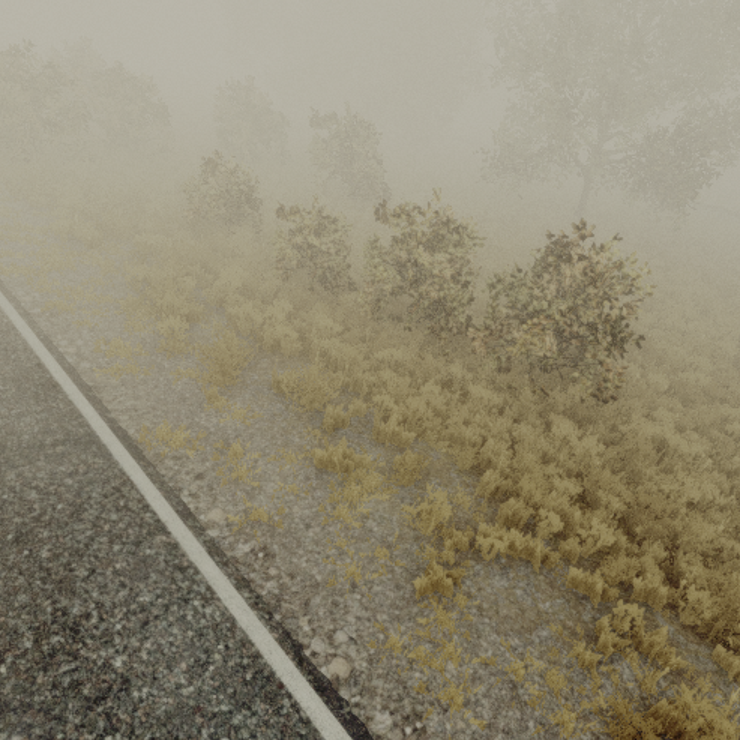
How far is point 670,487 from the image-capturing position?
266 inches

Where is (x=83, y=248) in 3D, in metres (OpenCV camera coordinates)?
(-6.96, -2.92, 12.76)

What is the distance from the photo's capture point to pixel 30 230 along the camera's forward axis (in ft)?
42.9

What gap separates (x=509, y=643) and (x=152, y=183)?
17908 mm

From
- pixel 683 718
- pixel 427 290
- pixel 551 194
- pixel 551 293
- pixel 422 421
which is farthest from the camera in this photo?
pixel 551 194

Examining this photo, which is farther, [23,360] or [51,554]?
[23,360]

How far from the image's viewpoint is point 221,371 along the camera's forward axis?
8207mm

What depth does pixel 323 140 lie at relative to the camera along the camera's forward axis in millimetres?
20498

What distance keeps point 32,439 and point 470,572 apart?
18.6ft

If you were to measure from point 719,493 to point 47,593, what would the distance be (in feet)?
29.8

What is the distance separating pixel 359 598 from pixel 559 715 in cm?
219

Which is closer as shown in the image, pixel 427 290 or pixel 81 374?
pixel 81 374

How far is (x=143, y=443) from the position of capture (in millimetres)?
6767

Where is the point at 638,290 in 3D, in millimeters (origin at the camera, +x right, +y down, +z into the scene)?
(4743, -1383, 8171)

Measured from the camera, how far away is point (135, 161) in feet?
66.7

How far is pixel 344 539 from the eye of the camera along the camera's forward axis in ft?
18.3

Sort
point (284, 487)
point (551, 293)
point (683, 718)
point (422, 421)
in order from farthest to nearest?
point (551, 293), point (422, 421), point (284, 487), point (683, 718)

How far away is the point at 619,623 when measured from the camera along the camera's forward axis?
4.91 metres

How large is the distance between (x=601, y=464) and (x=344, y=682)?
4845mm

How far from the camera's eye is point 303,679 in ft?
13.5

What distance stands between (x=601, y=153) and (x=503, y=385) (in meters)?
19.0

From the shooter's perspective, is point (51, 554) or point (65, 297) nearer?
point (51, 554)
